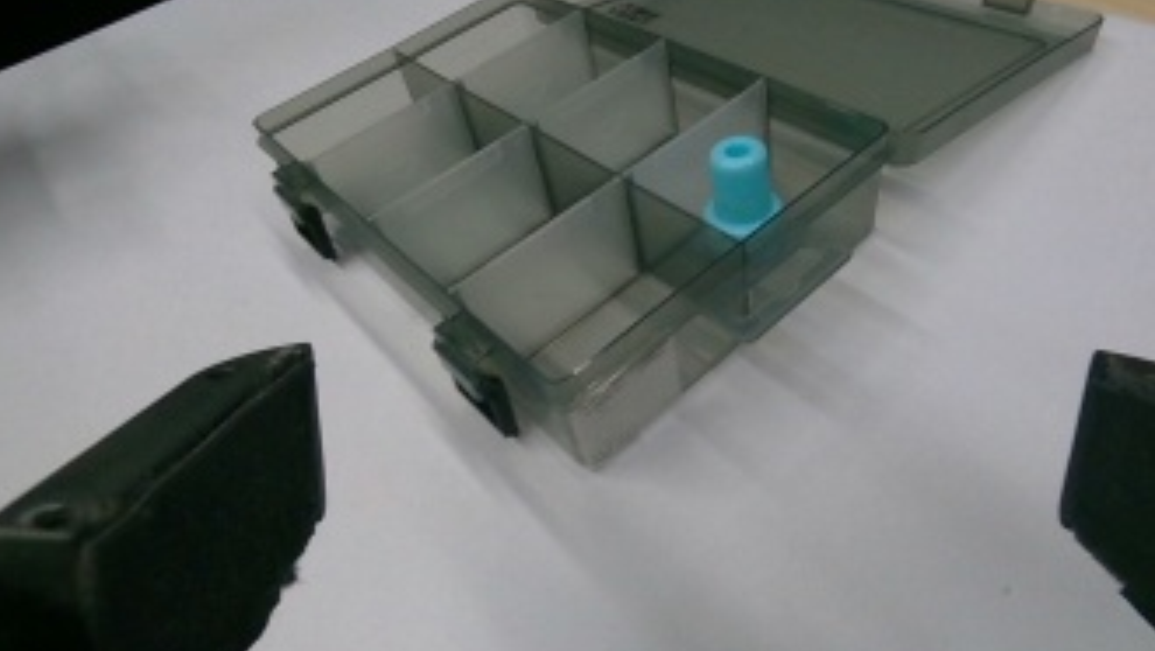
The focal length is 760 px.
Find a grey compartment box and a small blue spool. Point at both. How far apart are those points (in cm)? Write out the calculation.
Grey compartment box: at (495, 159), depth ≈ 25.5 cm
Small blue spool: at (743, 208), depth ≈ 23.6 cm
Offset in the image plane ≈ 8.2 cm
Depth offset = 25.5 - 23.6 = 1.9 cm
Total distance = sqrt(offset in the image plane^2 + depth offset^2) = sqrt(8.2^2 + 1.9^2) = 8.4 cm
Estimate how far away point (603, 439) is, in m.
0.203
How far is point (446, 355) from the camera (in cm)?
20.9
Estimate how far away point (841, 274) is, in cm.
24.3
